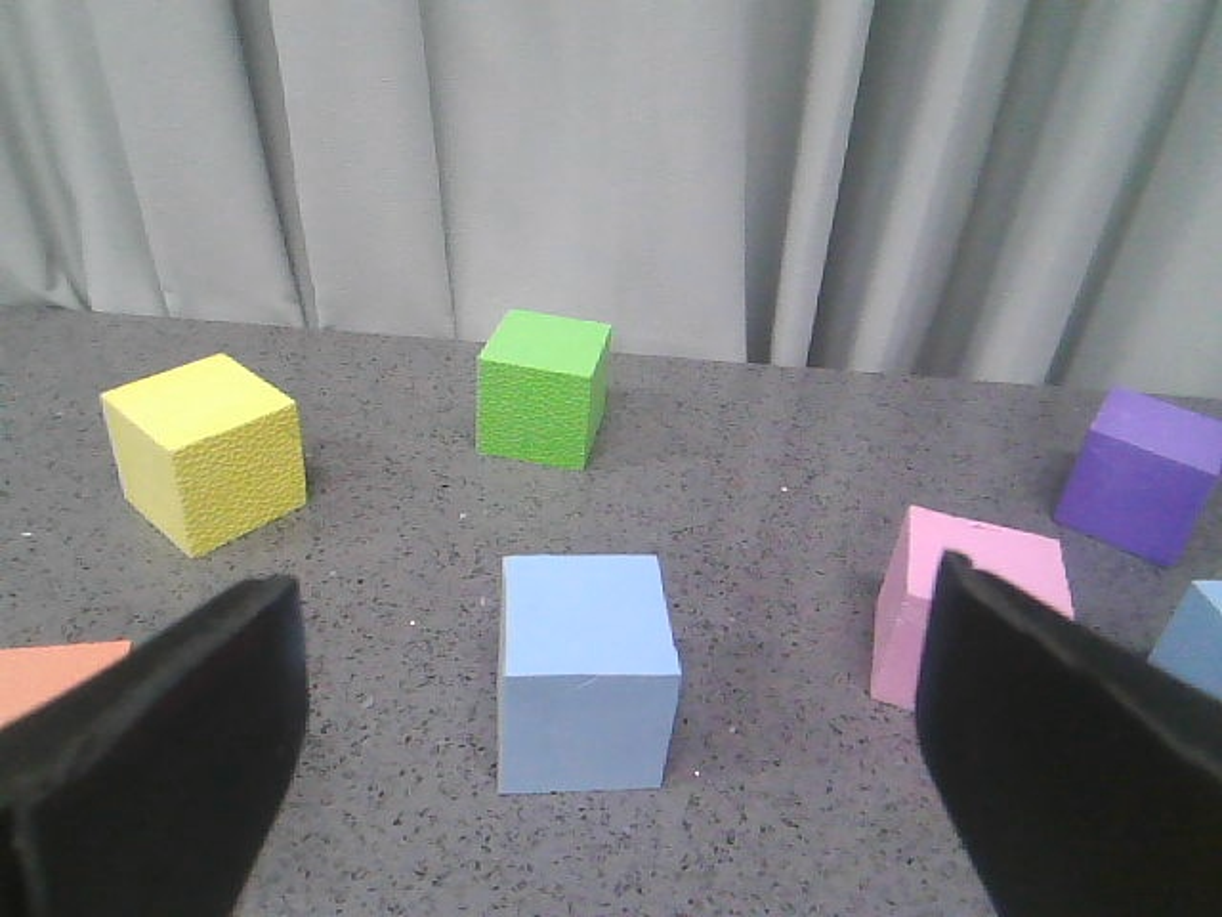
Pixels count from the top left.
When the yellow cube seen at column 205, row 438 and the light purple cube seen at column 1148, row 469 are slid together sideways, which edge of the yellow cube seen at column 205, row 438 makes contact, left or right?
Right.
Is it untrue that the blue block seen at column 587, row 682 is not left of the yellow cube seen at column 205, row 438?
No.
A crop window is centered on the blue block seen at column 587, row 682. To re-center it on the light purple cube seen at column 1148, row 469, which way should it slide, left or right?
Right.
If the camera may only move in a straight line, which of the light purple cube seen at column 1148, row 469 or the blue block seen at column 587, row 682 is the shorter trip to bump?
The blue block.
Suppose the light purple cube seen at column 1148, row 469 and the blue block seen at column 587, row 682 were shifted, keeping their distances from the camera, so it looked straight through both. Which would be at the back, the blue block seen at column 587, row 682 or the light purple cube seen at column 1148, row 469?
The light purple cube.
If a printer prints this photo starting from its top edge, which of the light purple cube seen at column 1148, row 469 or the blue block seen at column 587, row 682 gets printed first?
The light purple cube.
